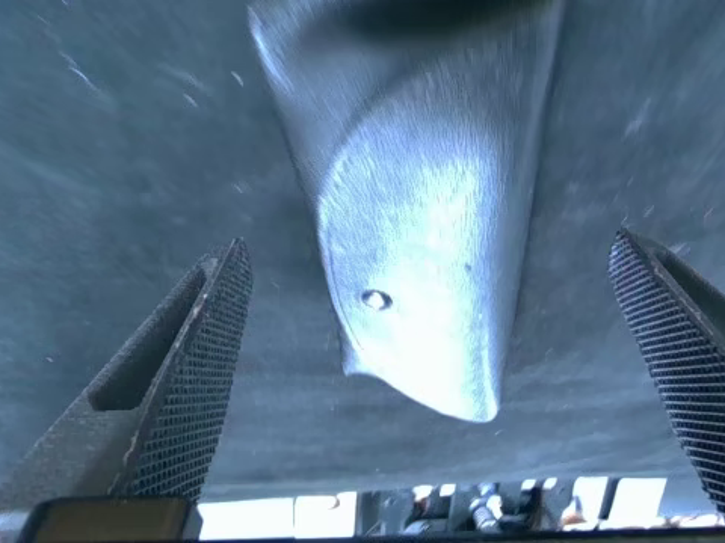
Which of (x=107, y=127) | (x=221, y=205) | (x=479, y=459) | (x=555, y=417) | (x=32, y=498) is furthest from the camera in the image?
(x=479, y=459)

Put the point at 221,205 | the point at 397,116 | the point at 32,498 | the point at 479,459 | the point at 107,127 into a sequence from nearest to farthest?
the point at 32,498, the point at 397,116, the point at 107,127, the point at 221,205, the point at 479,459

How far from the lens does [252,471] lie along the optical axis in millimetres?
306

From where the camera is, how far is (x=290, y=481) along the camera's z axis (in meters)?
0.324

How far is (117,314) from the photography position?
0.630ft

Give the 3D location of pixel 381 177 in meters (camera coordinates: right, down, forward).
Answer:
(0.005, -0.023, 0.118)

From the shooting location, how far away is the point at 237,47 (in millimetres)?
126

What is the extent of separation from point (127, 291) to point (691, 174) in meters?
0.208

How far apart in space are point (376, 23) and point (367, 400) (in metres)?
0.189

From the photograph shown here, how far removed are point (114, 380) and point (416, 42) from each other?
0.089 metres

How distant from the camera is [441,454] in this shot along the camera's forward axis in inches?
12.39

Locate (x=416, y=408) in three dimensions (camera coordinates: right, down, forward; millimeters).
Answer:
(30, 75, 266)

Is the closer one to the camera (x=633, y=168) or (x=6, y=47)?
(x=6, y=47)

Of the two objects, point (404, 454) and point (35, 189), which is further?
point (404, 454)

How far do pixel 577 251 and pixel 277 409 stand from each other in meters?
0.165

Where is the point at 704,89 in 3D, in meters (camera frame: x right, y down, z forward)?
(0.106, -0.056, 0.143)

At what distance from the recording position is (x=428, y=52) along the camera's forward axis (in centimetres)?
10.2

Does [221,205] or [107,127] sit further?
[221,205]

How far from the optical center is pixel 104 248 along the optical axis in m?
0.168

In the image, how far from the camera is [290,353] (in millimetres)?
220

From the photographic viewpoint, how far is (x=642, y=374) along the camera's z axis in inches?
10.50

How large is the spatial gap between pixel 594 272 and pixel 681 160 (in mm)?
56

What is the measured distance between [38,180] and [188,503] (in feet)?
0.408
